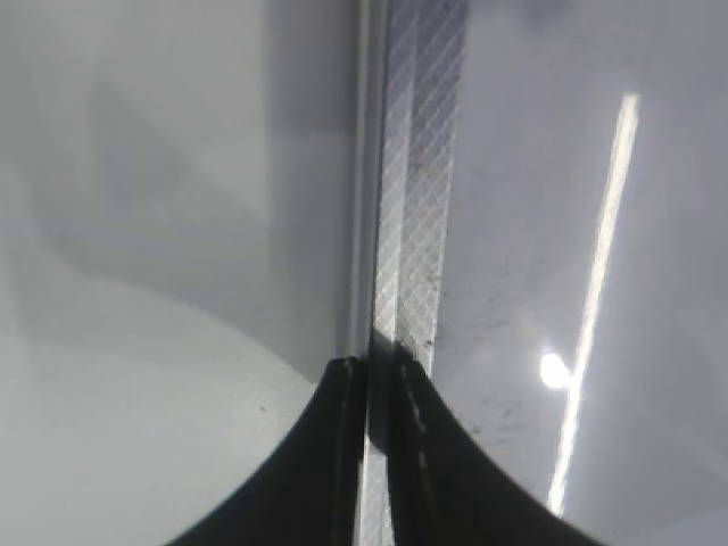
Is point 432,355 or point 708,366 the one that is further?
point 708,366

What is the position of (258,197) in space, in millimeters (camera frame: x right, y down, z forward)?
(-19, -10, 103)

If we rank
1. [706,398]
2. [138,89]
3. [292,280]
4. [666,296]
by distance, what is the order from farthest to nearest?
1. [706,398]
2. [666,296]
3. [292,280]
4. [138,89]

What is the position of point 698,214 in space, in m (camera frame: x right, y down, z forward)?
(0.076, -0.009, 0.128)

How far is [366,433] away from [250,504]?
0.186 feet

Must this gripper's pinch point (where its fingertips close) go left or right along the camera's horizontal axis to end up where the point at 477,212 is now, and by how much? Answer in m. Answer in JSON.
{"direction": "right", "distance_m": 0.019}

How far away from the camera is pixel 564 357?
0.132 metres

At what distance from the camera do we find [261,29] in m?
0.092

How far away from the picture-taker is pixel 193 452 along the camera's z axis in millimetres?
119

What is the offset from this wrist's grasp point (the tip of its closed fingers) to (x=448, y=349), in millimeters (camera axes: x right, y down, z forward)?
(15, -15, 1)

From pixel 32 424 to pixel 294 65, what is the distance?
0.082 m

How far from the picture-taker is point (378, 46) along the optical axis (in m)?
0.093

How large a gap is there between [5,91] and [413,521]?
0.280 ft

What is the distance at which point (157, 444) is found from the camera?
4.55 inches

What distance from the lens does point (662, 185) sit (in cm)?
12.1

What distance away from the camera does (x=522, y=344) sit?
4.96 inches

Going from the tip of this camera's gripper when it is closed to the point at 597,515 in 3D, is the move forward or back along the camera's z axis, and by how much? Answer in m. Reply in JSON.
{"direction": "forward", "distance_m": 0.041}

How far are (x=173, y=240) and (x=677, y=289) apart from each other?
0.375 ft

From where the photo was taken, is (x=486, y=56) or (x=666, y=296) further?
(x=666, y=296)

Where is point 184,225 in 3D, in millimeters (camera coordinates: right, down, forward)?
(-32, -5, 100)

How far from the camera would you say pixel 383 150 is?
9.9cm

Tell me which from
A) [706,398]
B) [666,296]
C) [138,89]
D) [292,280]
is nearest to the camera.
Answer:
[138,89]

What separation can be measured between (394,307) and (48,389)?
0.217 ft

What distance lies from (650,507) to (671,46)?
0.131 meters

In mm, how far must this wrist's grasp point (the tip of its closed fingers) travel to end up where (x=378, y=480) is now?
20

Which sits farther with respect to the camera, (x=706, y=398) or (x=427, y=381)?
(x=706, y=398)

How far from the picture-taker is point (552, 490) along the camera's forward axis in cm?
15.0
